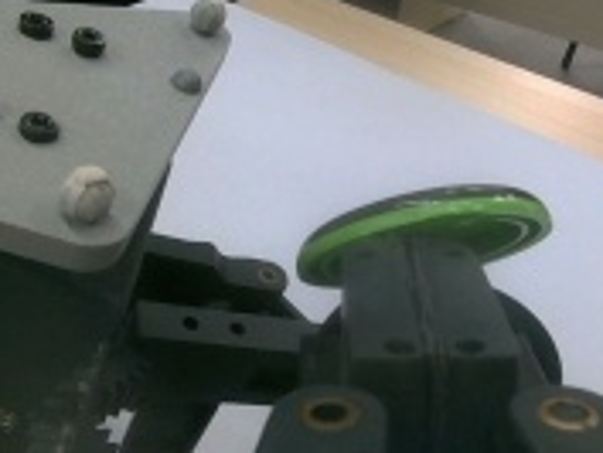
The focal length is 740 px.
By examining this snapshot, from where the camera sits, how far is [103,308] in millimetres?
95

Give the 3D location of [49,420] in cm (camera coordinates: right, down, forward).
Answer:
(-3.7, 2.9, 11.1)

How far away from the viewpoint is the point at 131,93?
9.6 centimetres

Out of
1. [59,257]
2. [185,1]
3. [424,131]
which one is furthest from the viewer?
[185,1]

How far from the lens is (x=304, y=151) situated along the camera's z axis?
367 mm

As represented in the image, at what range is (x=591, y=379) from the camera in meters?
0.249

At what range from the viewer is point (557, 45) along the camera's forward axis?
66.92 inches

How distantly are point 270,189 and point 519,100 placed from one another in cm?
19.3

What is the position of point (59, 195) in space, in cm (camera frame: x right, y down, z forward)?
(-2.4, -0.3, 7.6)

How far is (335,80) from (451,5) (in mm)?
1288

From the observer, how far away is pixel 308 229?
0.318 metres

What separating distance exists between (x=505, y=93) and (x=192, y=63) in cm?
38.3

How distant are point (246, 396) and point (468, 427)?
8.1cm

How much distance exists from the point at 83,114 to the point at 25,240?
0.021 meters

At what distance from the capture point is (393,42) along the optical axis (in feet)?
1.695

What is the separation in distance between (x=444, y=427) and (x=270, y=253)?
0.227 meters

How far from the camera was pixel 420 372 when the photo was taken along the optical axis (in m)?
0.081

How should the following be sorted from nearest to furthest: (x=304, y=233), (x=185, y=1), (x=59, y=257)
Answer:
(x=59, y=257), (x=304, y=233), (x=185, y=1)

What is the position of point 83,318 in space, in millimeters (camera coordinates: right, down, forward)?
(-27, 12, 94)

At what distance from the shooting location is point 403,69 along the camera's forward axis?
48.4 cm

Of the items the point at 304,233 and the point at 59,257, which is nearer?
the point at 59,257

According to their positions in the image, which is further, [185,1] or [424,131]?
[185,1]
